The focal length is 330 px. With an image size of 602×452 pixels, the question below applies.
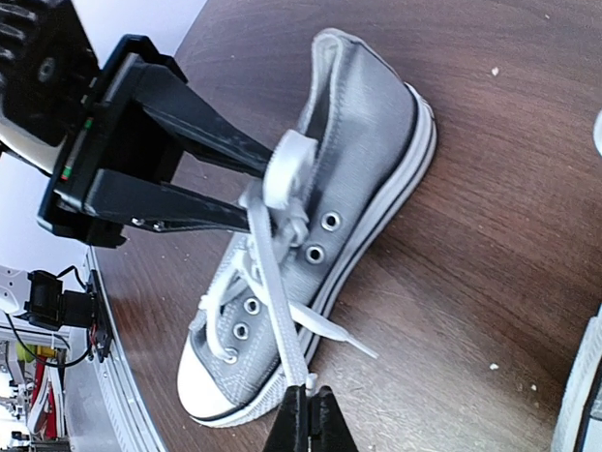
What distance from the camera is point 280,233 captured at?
5.63 inches

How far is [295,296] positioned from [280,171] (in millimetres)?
66

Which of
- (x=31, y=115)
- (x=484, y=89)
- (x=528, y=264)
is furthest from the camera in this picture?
(x=484, y=89)

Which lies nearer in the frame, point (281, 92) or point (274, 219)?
point (274, 219)

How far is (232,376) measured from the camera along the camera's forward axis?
0.556ft

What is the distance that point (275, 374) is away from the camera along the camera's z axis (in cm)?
17.0

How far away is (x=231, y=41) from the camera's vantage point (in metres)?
0.377

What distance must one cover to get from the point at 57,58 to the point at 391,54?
0.651 feet

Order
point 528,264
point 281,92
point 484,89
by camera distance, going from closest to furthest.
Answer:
point 528,264, point 484,89, point 281,92

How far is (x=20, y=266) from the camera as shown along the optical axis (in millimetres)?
550

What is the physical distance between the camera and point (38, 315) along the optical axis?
37.4 cm

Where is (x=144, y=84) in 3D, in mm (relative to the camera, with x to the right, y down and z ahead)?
(-67, -60, 121)

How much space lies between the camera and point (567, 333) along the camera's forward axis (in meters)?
0.101

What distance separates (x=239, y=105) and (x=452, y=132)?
0.730 feet

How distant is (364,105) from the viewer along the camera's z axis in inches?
5.34

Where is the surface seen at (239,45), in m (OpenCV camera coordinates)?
(-0.076, -0.221, 0.356)

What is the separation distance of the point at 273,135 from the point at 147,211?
162 mm

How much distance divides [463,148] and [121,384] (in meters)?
0.480

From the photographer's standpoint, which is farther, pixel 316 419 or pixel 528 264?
pixel 528 264

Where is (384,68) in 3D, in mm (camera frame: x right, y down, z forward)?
(40, -75, 140)

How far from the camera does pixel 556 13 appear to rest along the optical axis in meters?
0.121

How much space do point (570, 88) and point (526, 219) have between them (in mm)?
74

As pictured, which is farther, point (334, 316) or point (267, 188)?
point (334, 316)
